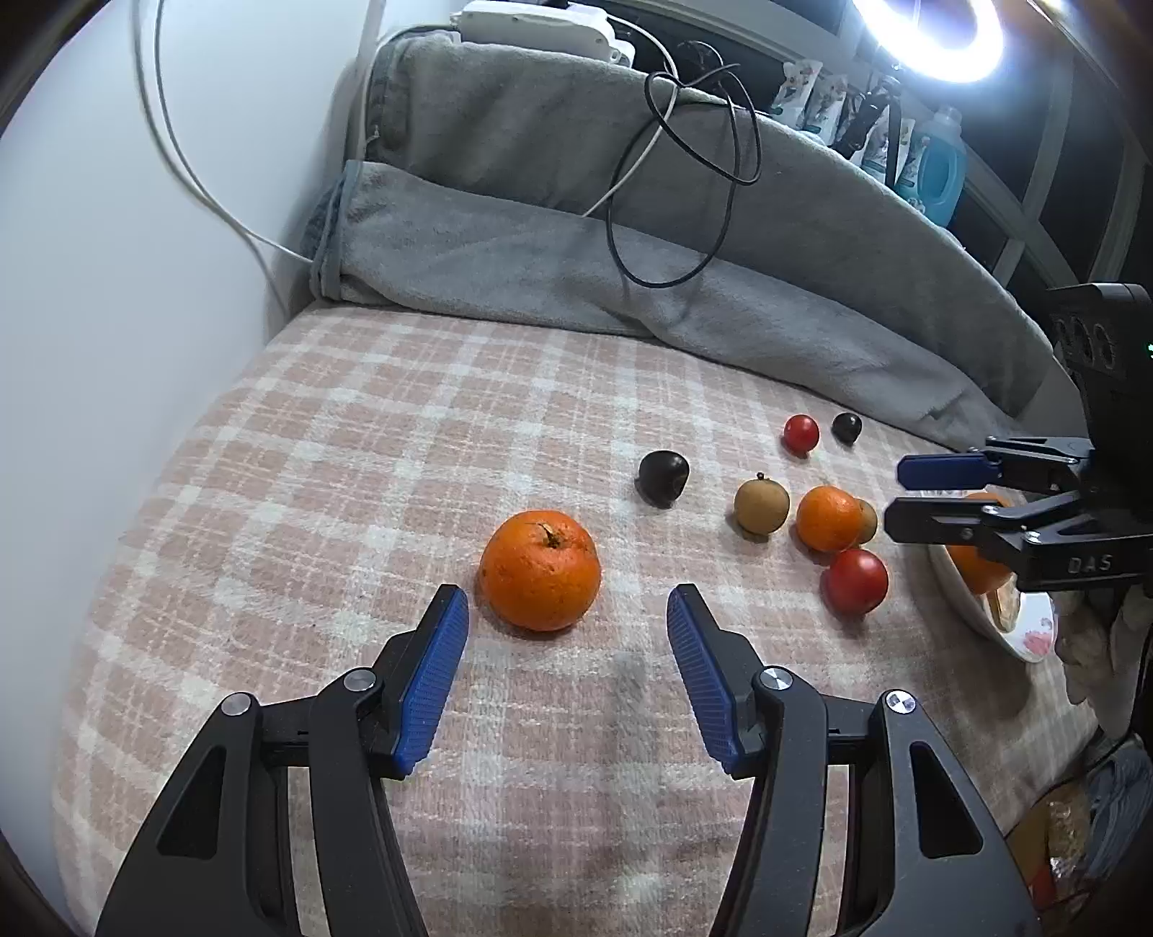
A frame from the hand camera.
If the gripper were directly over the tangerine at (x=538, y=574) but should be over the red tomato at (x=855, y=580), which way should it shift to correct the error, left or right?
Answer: right
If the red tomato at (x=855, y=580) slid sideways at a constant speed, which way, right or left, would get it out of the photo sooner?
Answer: right
